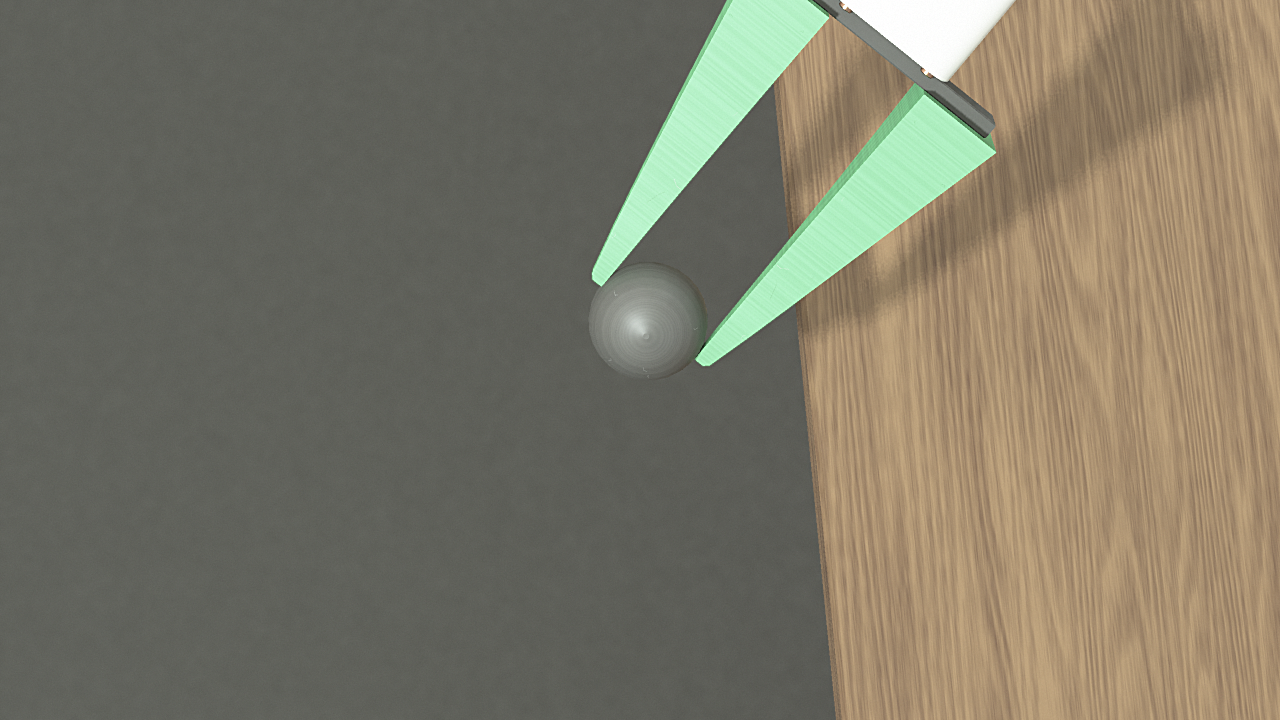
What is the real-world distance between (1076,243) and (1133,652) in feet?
0.513

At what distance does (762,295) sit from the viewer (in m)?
1.125

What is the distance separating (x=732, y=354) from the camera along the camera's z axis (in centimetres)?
191.0

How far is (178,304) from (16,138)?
0.135 metres

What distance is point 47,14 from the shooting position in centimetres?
194.5

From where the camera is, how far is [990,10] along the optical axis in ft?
3.576

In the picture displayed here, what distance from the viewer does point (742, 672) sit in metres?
1.874

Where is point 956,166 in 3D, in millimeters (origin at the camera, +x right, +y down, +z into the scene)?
(103, -63, 1101)

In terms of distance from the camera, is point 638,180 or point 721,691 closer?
point 638,180

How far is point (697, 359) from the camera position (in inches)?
44.60

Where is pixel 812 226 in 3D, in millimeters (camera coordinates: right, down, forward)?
(57, -44, 1115)

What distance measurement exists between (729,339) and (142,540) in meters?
0.821

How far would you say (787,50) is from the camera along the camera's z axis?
43.07 inches

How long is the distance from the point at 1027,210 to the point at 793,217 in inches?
3.50

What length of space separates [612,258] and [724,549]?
778mm

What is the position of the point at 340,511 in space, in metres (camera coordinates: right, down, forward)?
(-0.167, 0.084, 1.889)

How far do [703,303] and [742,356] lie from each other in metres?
0.783

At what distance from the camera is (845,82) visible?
1.296m

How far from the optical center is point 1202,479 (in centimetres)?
126.6

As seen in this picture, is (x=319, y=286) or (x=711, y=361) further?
(x=319, y=286)
